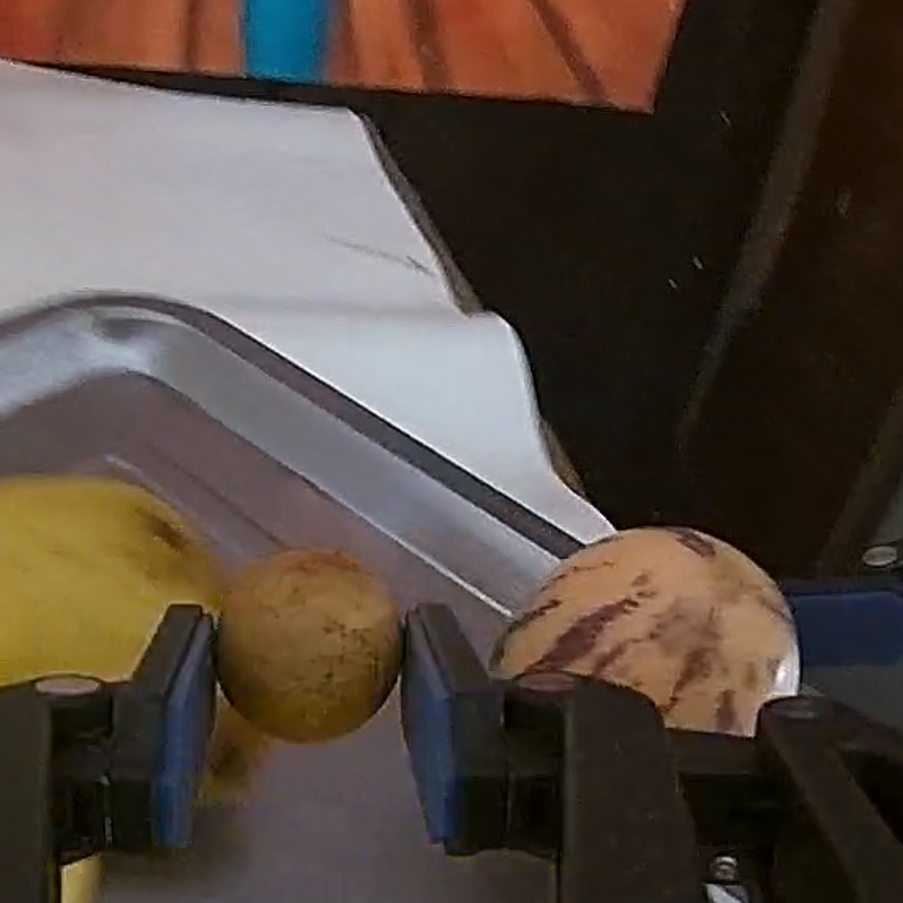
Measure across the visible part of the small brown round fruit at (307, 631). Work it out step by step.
Actual size ≈ 2.3 cm
Opposite edges: (303, 553), (315, 741)
Size in the image = √((315 - 303)² + (741 - 553)²) = 188 px
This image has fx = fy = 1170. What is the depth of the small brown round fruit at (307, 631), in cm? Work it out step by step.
Depth = focal length × actual size / size in the image = 1170 × 2.3 / 188 = 14.3 cm
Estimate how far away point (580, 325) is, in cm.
102.7
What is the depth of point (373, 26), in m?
0.822
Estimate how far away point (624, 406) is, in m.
1.094
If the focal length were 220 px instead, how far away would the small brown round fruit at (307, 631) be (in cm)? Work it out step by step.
Depth = focal length × actual size / size in the image = 220 × 2.3 / 188 = 2.7 cm
